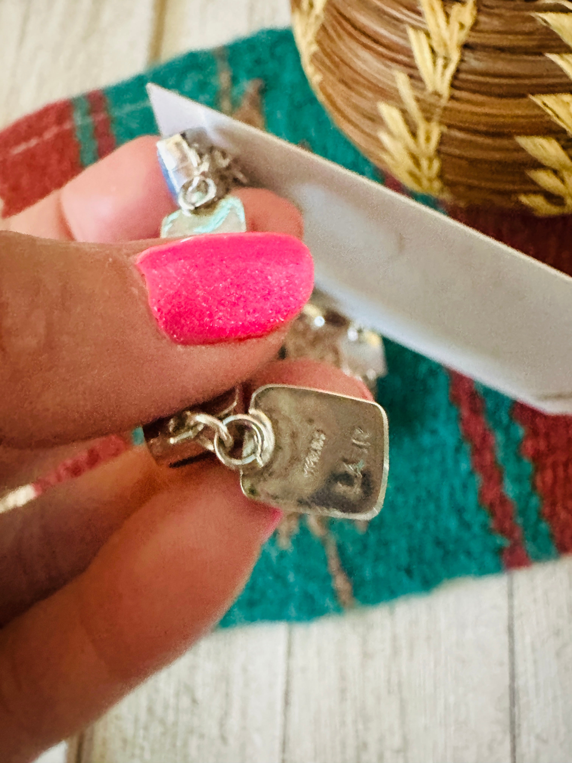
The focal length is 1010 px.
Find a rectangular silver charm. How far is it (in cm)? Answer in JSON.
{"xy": [321, 453], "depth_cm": 8.9}
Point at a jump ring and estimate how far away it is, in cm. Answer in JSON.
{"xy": [257, 439], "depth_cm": 8.8}
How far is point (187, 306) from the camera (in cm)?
8.3
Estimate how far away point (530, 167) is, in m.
0.102
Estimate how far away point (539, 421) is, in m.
0.124
